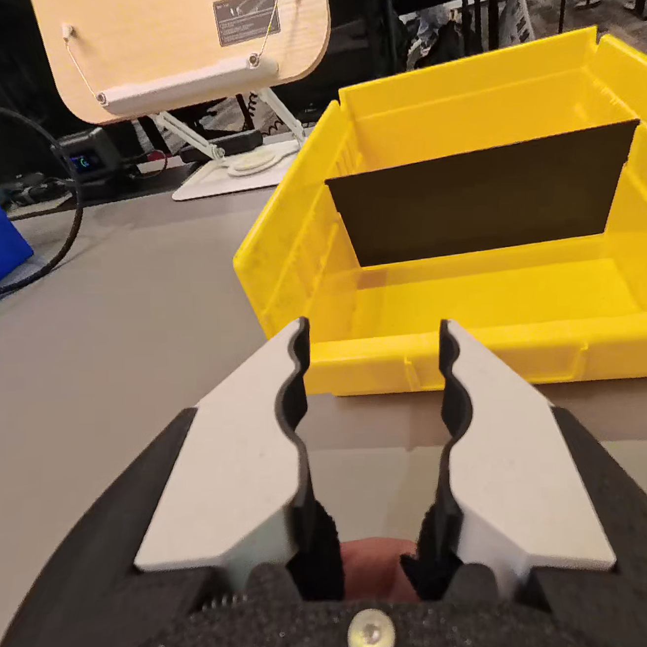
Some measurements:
**Question:** Depth of pixel (440, 57) minus depth of pixel (134, 321)?
A: 4.609 meters
B: 1.511 meters
C: 2.639 meters
D: 8.051 meters
**Answer:** B: 1.511 meters

**Question:** Depth of pixel (208, 202) minus depth of the yellow bin near (519, 349)?
A: 0.228 meters
B: 0.781 meters
C: 0.422 meters
**Answer:** C: 0.422 meters

**Question:** Depth of pixel (302, 138) minus depth of pixel (482, 183)?
A: 0.348 meters
B: 0.238 meters
C: 0.509 meters
**Answer:** A: 0.348 meters

**Question:** Depth of pixel (194, 37) minus depth of pixel (444, 213)?
A: 0.291 meters
B: 0.198 meters
**Answer:** B: 0.198 meters

**Question:** Please give distance of pixel (482, 183) from the yellow bin near (519, 349).
A: 0.305 meters
B: 0.150 meters
**Answer:** B: 0.150 meters

**Question:** How far is it from pixel (134, 321) over to pixel (194, 37)?
A: 0.320 meters
B: 0.536 meters
C: 0.897 meters
**Answer:** A: 0.320 meters

**Question:** distance from pixel (444, 213) to pixel (440, 57)?
A: 1.046 meters
B: 2.026 meters
**Answer:** B: 2.026 meters

**Question:** what's the real distance pixel (208, 202) to pixel (302, 138)
A: 0.166 meters
B: 0.080 meters
C: 0.342 meters
**Answer:** A: 0.166 meters

